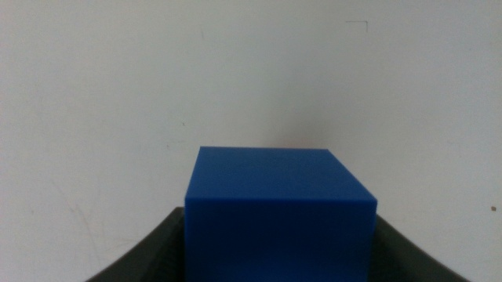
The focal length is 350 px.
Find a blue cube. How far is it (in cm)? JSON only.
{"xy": [281, 207], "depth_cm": 10.5}
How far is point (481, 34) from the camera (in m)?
0.240
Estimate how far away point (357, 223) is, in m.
0.106
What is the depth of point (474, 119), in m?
0.241
